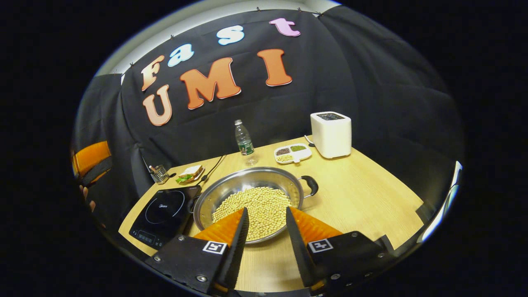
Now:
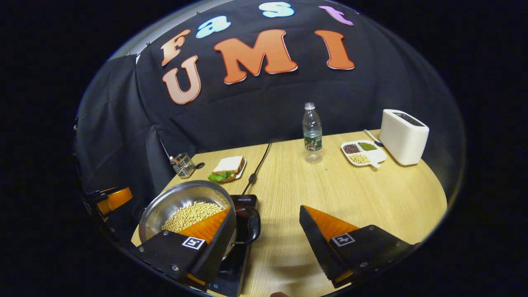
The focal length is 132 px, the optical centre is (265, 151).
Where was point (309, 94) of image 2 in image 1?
[250, 112]
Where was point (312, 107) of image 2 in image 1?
[240, 122]
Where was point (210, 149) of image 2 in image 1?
[181, 163]
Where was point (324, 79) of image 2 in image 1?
[265, 97]
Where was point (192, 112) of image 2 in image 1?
[166, 133]
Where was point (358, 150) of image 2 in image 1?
[288, 152]
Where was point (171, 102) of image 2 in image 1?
[150, 123]
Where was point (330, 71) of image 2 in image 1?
[269, 88]
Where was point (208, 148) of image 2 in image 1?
[179, 162]
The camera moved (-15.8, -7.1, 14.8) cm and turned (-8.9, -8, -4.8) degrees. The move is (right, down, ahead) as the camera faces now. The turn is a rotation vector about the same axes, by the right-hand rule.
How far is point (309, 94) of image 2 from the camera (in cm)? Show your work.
In image 1: (250, 112)
Lens distortion: too large to triangulate
Depth ≈ 54.7 cm
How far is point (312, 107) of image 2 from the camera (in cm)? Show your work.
In image 1: (240, 122)
Lens distortion: too large to triangulate
Depth ≈ 35.8 cm
